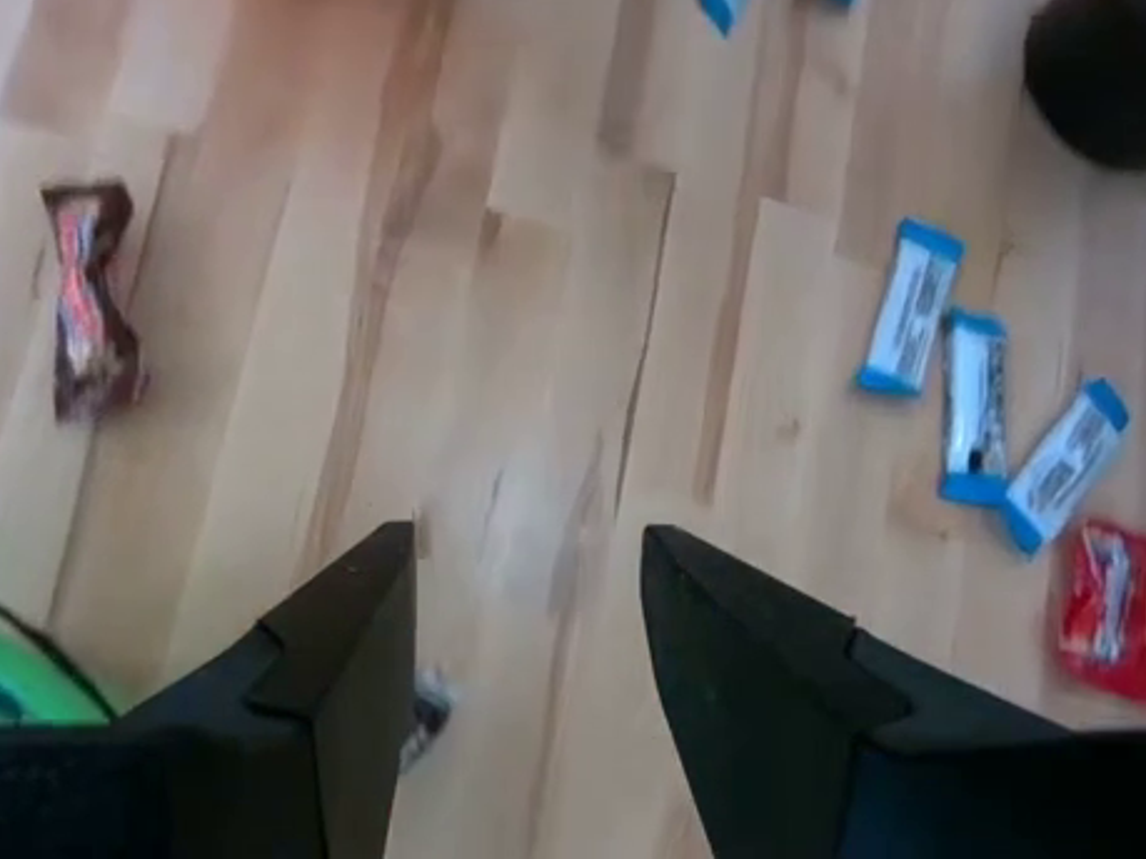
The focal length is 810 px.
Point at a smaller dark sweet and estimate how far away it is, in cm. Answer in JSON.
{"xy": [98, 375], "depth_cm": 32.1}
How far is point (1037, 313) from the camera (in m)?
0.409
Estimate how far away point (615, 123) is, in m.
0.391
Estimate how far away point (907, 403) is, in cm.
39.1
